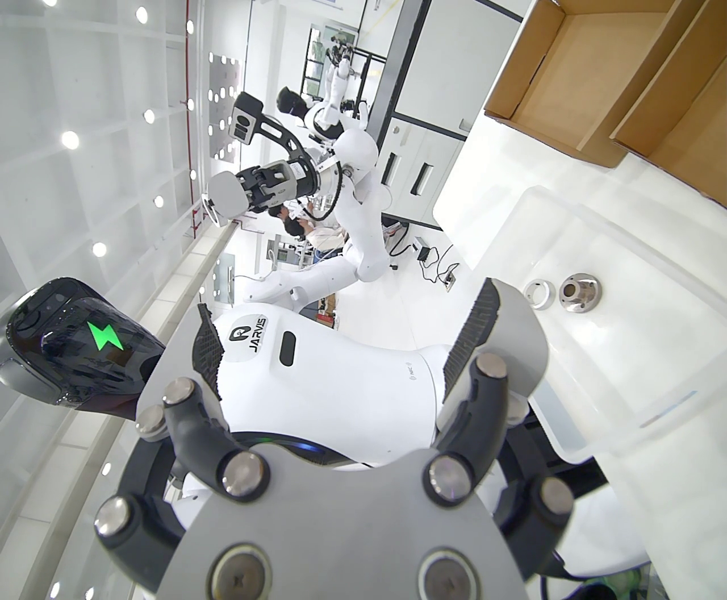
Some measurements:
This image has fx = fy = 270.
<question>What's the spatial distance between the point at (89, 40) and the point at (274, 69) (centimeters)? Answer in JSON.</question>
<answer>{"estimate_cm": 269.1}</answer>
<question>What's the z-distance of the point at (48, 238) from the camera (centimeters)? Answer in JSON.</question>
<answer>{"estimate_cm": 284.7}</answer>
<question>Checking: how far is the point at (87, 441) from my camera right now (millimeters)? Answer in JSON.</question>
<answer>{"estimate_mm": 3245}</answer>
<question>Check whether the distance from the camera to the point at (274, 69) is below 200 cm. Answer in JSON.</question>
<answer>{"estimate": false}</answer>
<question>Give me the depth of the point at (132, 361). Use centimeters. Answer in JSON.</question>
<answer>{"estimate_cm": 43.8}</answer>
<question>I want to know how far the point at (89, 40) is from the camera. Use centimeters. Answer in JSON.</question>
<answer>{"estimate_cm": 263.0}</answer>
